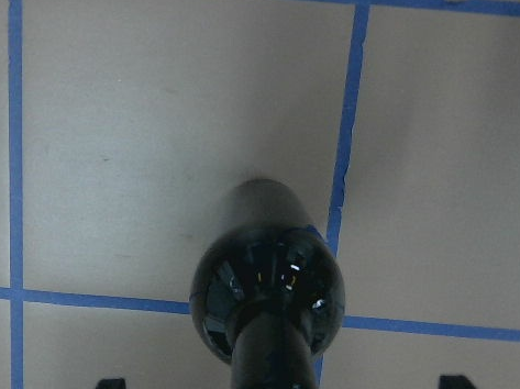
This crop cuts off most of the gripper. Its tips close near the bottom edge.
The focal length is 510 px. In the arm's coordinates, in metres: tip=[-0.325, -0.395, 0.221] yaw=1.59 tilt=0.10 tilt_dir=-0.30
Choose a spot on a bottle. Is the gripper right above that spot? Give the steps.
Bottle: at (266, 298)
Going straight down, the gripper lands at: (278, 388)
Gap right in the image: about -0.003 m
Gap up in the image: about 0.010 m
Image right, in the arm's axes = (cos(yaw), sin(yaw)) = (cos(1.59), sin(1.59)) = (-0.019, 1.000)
Image up, in the arm's axes = (-sin(yaw), cos(yaw)) = (-1.000, -0.019)
Move = gap right * image right + gap up * image up = -0.003 * (-0.019, 1.000) + 0.010 * (-1.000, -0.019) = (-0.010, -0.003) m
Goal = tip + move = (-0.325, -0.395) + (-0.010, -0.003) = (-0.335, -0.398) m
Length of the move = sqrt((-0.010)^2 + (-0.003)^2) = 0.010 m
Lined up (within 0.02 m)? 0.010 < 0.02, so yes
